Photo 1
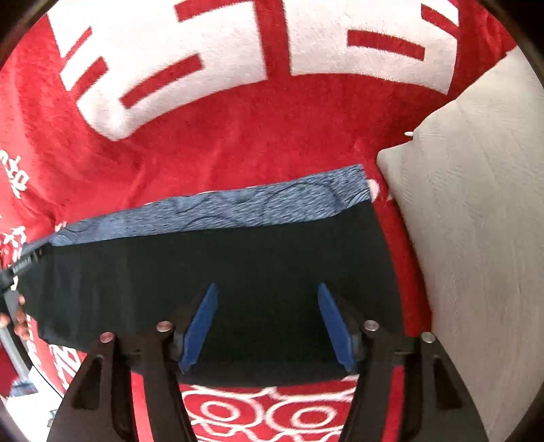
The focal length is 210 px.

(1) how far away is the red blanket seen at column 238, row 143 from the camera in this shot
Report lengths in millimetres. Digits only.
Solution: 183
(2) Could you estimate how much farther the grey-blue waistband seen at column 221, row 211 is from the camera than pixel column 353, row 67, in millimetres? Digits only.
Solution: 69
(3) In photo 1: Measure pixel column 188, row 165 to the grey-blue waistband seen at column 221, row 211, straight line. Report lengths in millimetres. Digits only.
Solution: 67
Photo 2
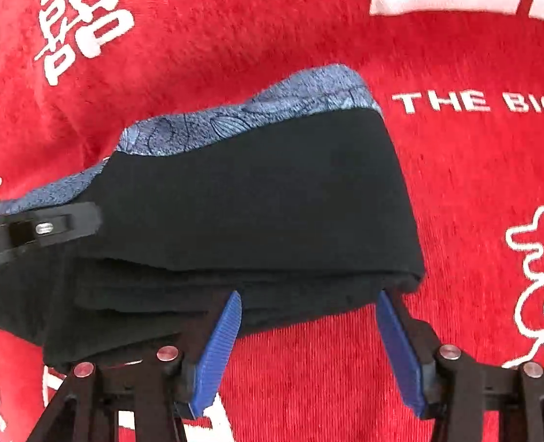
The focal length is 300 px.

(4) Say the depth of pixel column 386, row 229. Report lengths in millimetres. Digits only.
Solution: 146
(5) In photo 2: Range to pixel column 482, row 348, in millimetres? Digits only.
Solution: 137
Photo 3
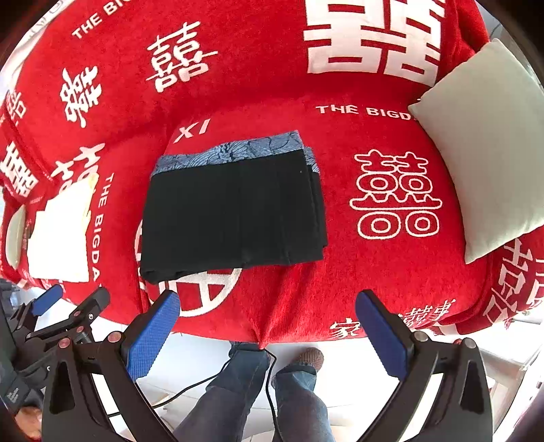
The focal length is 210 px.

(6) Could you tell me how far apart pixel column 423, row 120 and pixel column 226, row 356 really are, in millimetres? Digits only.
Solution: 1060
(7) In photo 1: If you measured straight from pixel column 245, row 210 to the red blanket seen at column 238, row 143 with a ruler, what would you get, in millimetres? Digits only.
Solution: 65
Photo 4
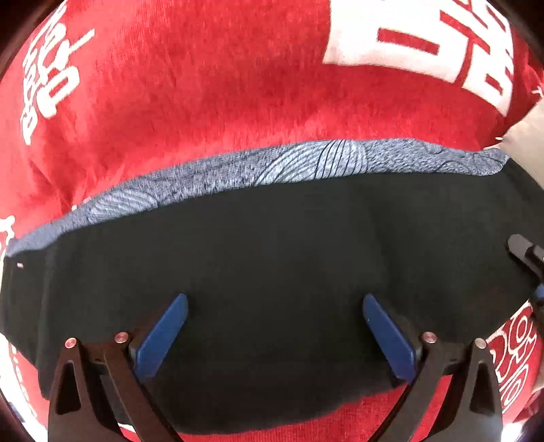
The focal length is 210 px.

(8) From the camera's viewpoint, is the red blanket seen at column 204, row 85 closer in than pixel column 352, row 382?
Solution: no
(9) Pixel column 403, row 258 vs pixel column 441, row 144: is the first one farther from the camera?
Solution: no
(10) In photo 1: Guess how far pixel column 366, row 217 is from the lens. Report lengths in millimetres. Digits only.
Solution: 158
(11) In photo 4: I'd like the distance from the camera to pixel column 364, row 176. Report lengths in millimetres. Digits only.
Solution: 138
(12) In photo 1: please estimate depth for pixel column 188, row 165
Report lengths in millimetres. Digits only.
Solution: 197
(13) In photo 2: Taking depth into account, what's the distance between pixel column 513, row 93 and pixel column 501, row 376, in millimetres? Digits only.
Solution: 285
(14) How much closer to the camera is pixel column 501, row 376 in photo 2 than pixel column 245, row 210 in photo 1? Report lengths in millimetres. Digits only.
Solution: 118
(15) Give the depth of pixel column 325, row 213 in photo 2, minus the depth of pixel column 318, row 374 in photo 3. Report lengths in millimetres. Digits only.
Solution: -547
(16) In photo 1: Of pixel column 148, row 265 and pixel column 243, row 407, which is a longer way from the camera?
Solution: pixel column 148, row 265
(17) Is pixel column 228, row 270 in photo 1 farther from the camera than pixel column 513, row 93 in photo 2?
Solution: no
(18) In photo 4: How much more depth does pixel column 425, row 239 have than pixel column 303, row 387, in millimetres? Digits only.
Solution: 25
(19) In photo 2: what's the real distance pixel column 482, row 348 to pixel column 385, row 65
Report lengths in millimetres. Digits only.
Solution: 253
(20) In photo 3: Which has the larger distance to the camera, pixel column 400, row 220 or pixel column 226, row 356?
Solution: pixel column 226, row 356
